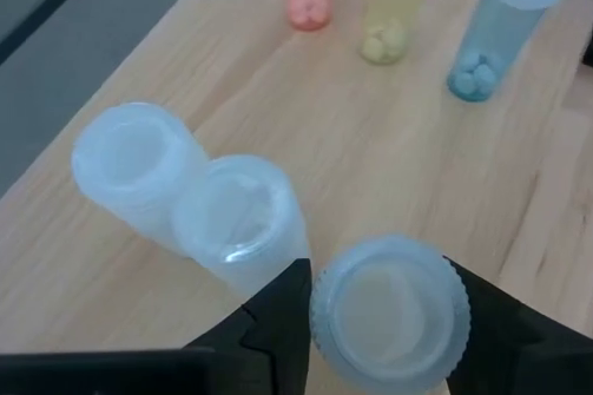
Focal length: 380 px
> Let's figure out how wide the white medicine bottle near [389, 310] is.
3.0 cm
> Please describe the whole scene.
A dark gripper holds a container with a ridged whitish cap above a light wooden surface. Two more whitish containers stand close together to the left. Along the top are pink, yellow and blue see-through containers, with small pieces visible inside.
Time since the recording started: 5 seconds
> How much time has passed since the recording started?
5 seconds have passed since the recording started.
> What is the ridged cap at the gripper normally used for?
Closing a container
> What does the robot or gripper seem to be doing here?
It seems to be picking up or moving a small bottle with a whitish cap.
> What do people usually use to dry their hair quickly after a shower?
A hair dryer
